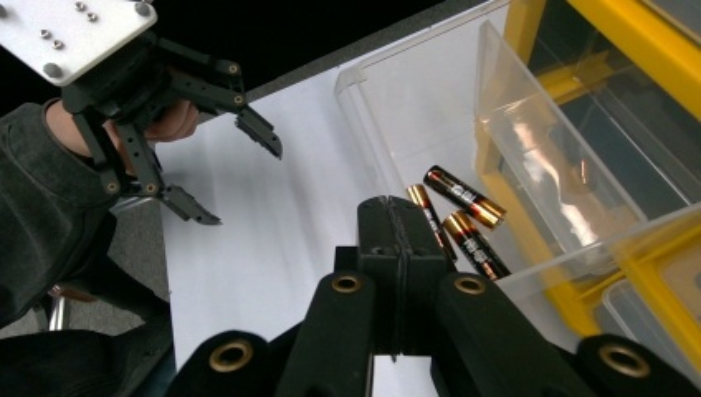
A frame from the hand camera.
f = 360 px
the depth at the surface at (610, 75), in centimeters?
21.1 cm
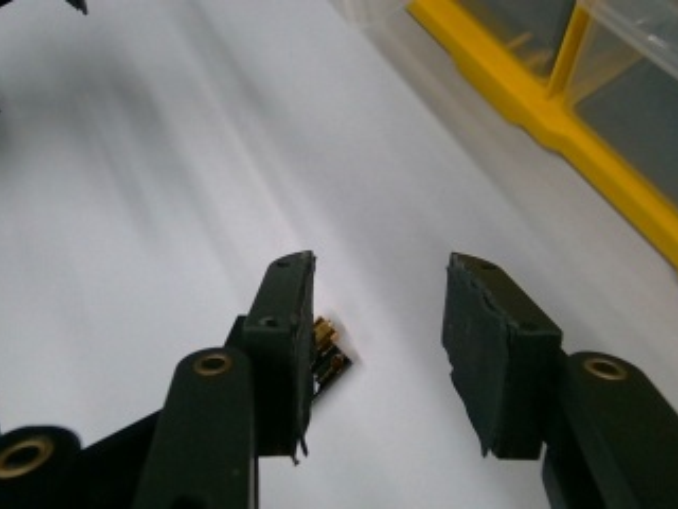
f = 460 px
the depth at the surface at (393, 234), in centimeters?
24.6 cm
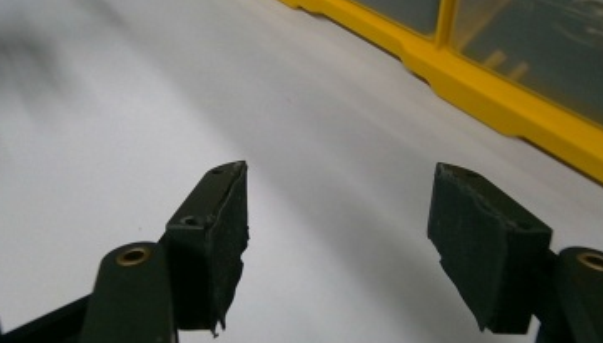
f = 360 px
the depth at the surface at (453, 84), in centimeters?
20.9 cm
